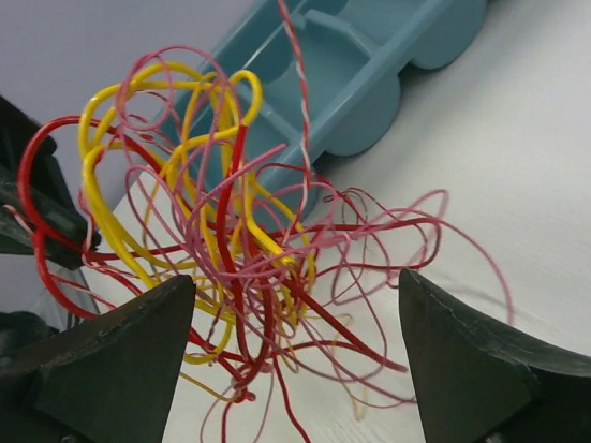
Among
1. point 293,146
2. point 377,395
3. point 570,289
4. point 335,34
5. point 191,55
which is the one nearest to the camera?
point 570,289

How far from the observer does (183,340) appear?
136 millimetres

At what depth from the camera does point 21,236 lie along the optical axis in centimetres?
15.9

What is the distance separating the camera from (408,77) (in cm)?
46.5

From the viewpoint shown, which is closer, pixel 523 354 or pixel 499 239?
pixel 523 354

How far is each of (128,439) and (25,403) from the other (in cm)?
4.0

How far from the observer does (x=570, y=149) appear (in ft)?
1.054

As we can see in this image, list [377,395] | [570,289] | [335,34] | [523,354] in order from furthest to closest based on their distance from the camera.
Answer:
1. [335,34]
2. [377,395]
3. [570,289]
4. [523,354]

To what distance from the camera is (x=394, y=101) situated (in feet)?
1.360

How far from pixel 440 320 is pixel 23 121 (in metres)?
0.201

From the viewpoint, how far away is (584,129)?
1.055 feet

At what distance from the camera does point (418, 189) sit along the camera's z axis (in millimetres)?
388

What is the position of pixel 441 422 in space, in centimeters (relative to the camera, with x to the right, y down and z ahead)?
(3.5, 4.8, 9.9)

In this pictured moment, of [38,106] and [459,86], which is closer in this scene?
[459,86]

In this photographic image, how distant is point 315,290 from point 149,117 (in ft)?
1.649

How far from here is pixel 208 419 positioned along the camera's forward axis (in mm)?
407

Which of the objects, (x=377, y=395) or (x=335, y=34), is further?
(x=335, y=34)

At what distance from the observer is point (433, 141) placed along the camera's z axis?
1.327 ft

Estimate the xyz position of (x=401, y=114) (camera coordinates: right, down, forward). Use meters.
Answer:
(0.113, -0.114, 0.447)

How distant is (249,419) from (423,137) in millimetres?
312

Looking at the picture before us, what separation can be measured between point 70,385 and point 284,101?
533 millimetres

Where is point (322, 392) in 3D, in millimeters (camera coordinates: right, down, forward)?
(22, 142, 351)

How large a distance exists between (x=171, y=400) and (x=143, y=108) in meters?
0.695
